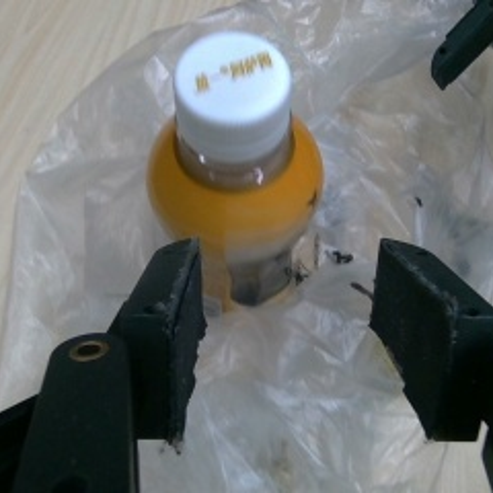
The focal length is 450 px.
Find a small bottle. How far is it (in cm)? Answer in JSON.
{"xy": [233, 167], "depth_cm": 12.1}
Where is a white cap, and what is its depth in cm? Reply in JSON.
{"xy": [233, 68], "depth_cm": 11.0}
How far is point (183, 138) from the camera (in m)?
0.118
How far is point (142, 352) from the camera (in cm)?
7.2
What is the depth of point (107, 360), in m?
0.065
